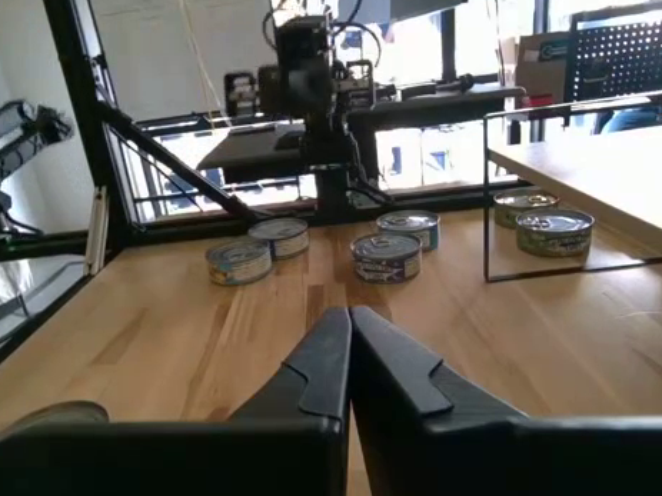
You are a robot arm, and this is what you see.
> For this image, determine the depth of the spot at (49, 203).
279.8 cm.
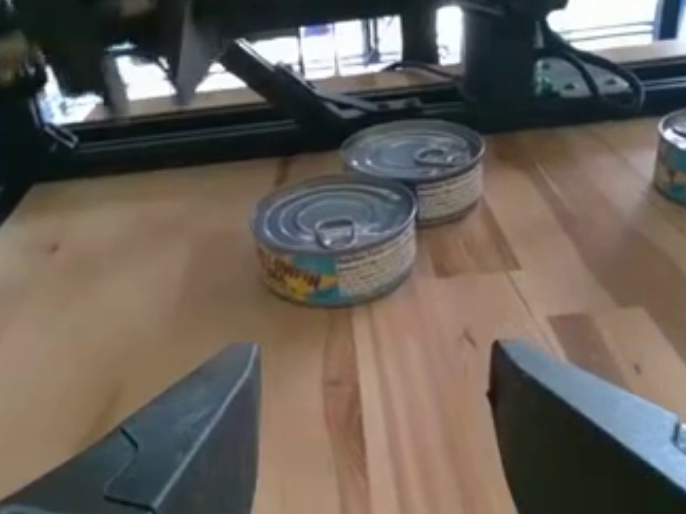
> For this image, determine the depth of the spot at (454, 163).
39.5 cm.
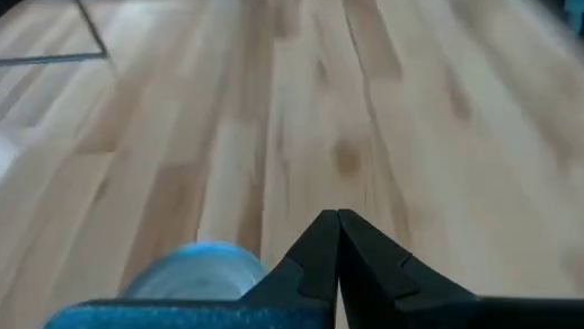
> For this image, determine the depth of the spot at (36, 287).
23.7 cm.
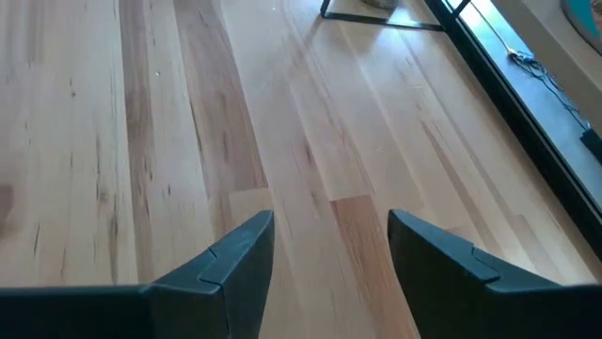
> For this image, determine the depth of the spot at (435, 230).
8.6 cm.
